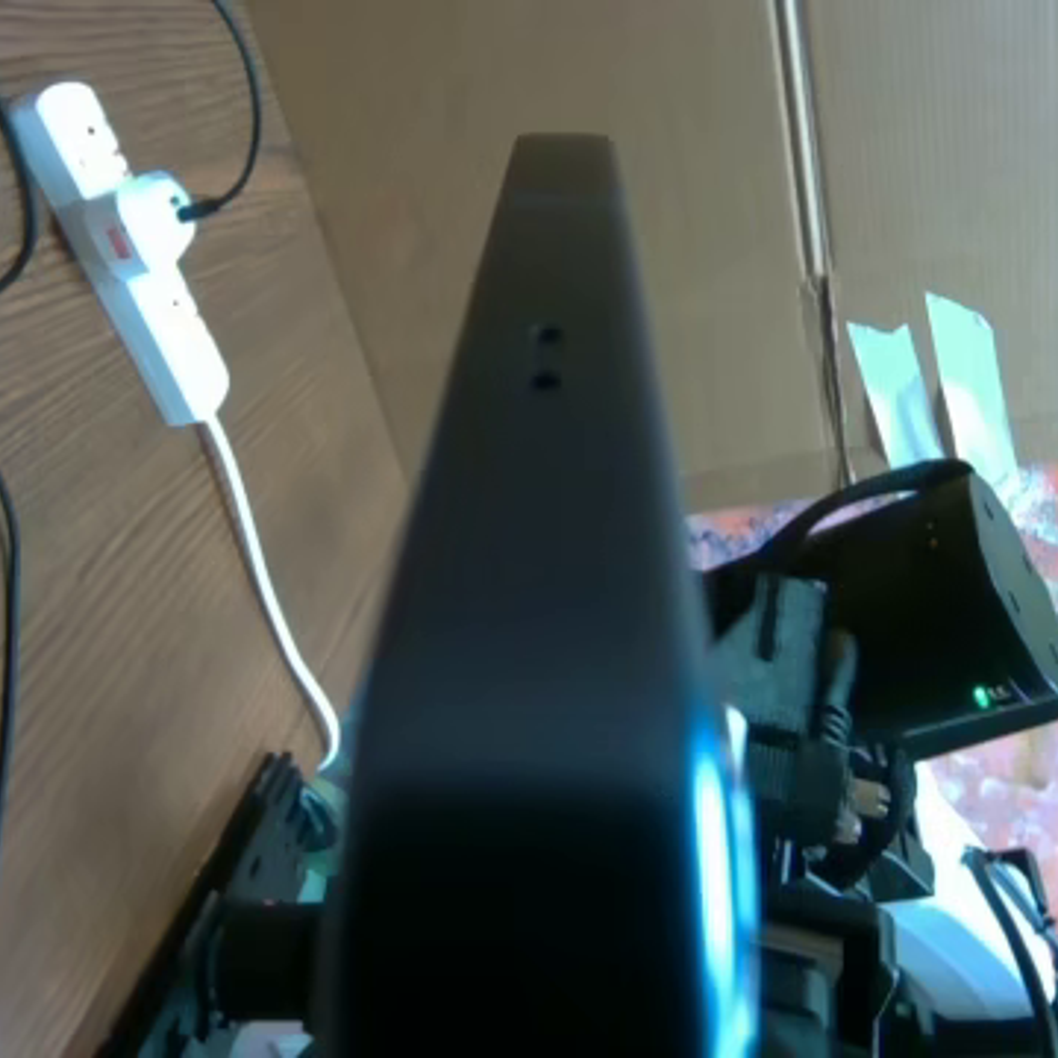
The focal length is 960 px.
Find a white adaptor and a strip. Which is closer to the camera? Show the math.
White adaptor: at (113, 207), depth ≈ 52.8 cm
Strip: at (883, 348), depth ≈ 87.3 cm
Compare the depths: 52.8 < 87.3
Closer to the camera: white adaptor
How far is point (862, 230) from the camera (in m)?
0.826
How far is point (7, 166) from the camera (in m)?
0.515
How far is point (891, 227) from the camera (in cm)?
82.1
